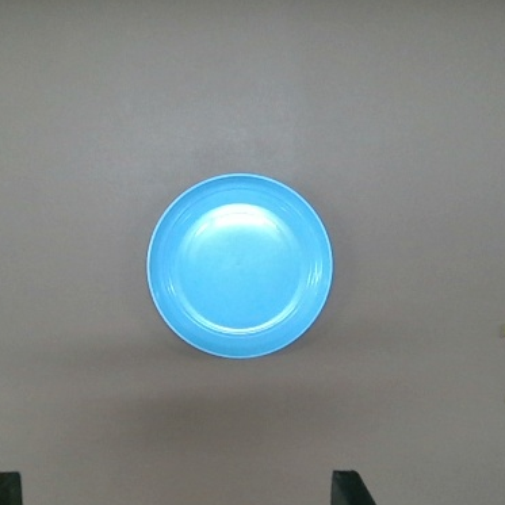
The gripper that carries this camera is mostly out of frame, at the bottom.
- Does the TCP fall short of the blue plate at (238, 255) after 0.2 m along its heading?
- Yes
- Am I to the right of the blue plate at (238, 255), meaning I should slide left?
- No
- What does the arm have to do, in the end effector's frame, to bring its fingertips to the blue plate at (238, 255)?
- Right 0.040 m, up 0.058 m, forward 0.420 m
